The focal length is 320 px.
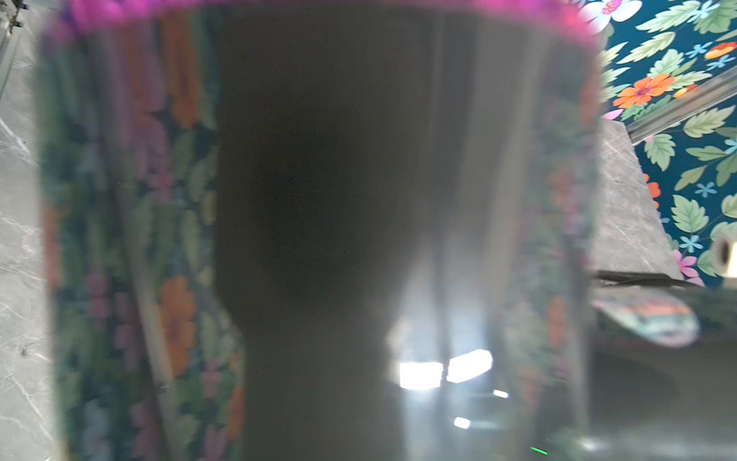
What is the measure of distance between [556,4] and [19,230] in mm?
746

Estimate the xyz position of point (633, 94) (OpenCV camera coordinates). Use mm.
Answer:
(527, -259, 720)

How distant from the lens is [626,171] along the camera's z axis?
2.484ft

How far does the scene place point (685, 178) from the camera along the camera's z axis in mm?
746

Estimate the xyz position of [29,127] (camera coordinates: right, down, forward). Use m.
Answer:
(-0.396, -0.113, 0.313)

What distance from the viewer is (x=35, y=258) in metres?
0.282

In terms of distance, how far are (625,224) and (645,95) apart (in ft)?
0.840

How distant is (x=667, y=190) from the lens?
2.520 feet

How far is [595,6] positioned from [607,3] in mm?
14

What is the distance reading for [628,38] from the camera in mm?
592

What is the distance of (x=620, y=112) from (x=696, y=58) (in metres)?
0.130

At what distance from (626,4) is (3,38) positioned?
2.848 ft

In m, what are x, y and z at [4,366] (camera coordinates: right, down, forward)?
(-0.342, 0.121, 0.251)

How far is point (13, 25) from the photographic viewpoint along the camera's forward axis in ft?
1.111

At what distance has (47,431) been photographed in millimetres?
252

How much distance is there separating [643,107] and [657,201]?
0.193 meters

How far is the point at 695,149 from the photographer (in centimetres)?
73.4

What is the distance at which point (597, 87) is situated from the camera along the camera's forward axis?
0.581 meters
